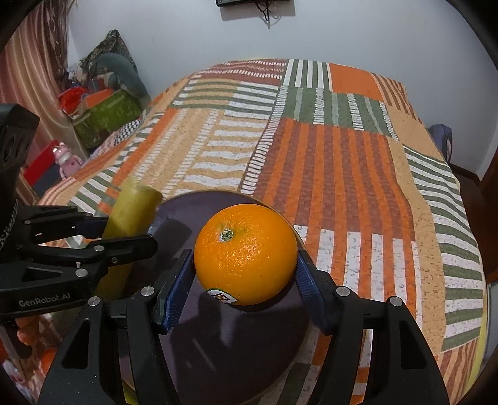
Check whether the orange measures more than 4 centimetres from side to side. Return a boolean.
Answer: true
